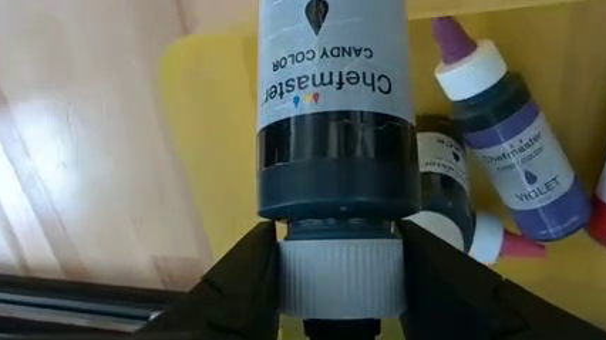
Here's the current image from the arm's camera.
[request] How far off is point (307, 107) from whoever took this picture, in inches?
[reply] approximately 3.5 inches
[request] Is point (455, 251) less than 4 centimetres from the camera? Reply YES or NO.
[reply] NO
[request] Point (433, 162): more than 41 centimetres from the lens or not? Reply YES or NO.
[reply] NO
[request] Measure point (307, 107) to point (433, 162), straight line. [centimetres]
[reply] approximately 11.5 centimetres
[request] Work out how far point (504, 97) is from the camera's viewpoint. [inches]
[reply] approximately 7.3 inches
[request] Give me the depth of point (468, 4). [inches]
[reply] approximately 7.7 inches
